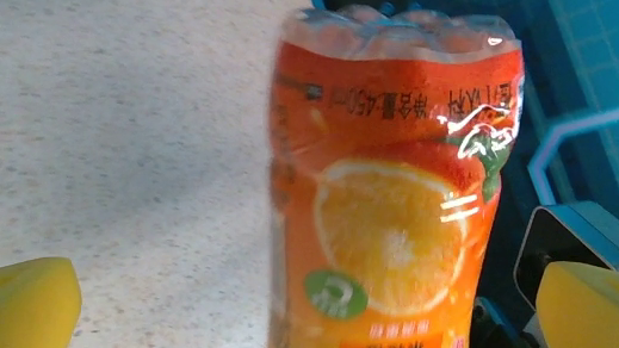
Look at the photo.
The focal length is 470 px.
<question>Say whether the orange bottle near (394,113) is left of the gripper. Return a boolean.</question>
<answer>False</answer>
<question>What forward distance along the approach axis separates the fingertips from the orange bottle (cm)?</question>
<answer>About 2.2 cm</answer>
<question>What up/down adjustment of the end effector, in its own frame, centers it on the orange bottle (cm)?</question>
<answer>Up 2.7 cm</answer>
